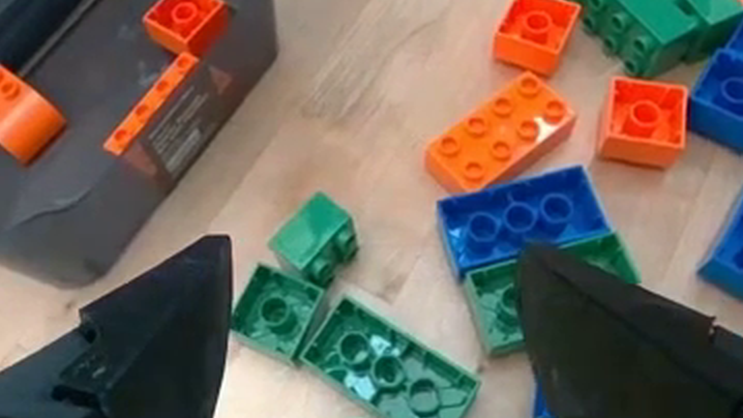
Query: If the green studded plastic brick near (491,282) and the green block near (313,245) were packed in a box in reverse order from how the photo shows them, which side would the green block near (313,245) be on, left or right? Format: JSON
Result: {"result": "right"}
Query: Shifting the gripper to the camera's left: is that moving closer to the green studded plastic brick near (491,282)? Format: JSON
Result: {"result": "no"}
